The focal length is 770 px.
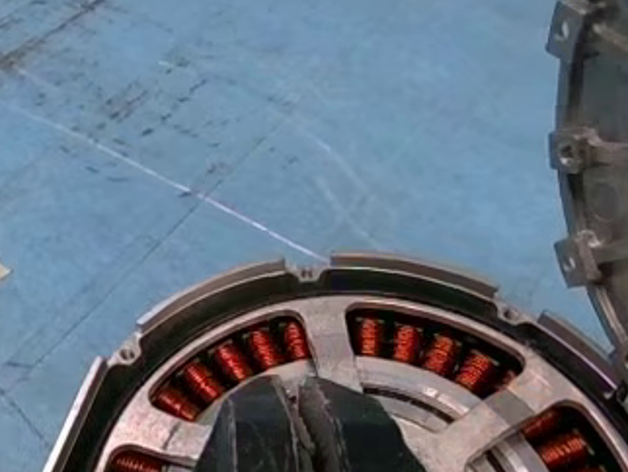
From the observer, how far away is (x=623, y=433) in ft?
0.408

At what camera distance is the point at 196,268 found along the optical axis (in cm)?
17.9

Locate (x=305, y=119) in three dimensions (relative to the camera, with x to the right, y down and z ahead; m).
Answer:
(-0.003, -0.031, 0.219)

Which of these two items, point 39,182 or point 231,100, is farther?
point 231,100

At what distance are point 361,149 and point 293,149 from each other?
18mm

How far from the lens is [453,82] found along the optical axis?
23.3 centimetres

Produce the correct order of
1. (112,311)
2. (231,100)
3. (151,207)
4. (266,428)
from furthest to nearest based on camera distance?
(231,100) → (151,207) → (112,311) → (266,428)

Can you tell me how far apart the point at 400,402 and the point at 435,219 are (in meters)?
0.075

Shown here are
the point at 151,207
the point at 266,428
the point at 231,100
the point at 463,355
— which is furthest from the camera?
the point at 231,100

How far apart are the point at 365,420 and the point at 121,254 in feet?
0.371

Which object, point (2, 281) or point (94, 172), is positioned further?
point (94, 172)

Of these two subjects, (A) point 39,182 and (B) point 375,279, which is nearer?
(B) point 375,279

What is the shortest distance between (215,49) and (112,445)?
15.4cm

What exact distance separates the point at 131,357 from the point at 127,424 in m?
0.012

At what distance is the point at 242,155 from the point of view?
0.207 metres

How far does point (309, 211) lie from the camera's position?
195mm

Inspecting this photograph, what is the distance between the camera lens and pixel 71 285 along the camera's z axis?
0.567 ft

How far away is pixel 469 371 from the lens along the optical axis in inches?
5.20

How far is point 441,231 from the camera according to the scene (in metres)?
0.193

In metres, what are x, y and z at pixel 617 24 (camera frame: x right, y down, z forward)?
(0.041, -0.029, 0.117)

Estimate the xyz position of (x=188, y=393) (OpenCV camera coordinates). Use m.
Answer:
(-0.020, 0.026, 0.123)

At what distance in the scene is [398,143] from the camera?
8.44 inches
